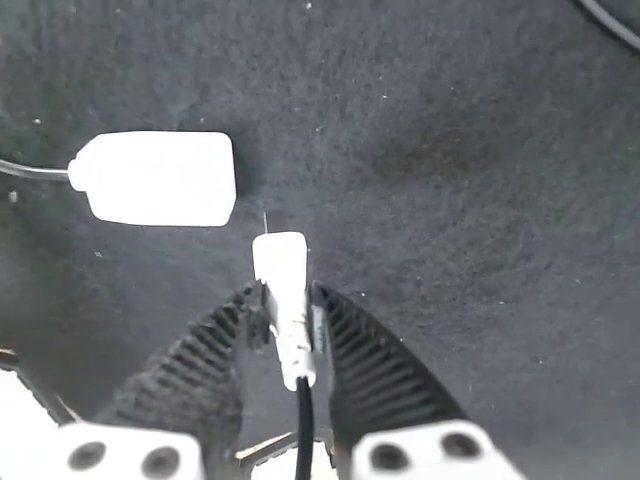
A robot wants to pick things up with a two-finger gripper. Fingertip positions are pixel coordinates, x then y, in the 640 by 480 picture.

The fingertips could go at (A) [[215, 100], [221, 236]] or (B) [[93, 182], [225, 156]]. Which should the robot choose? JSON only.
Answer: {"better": "A", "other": "too_narrow"}

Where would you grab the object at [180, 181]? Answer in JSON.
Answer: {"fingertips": [[144, 97], [169, 230]]}

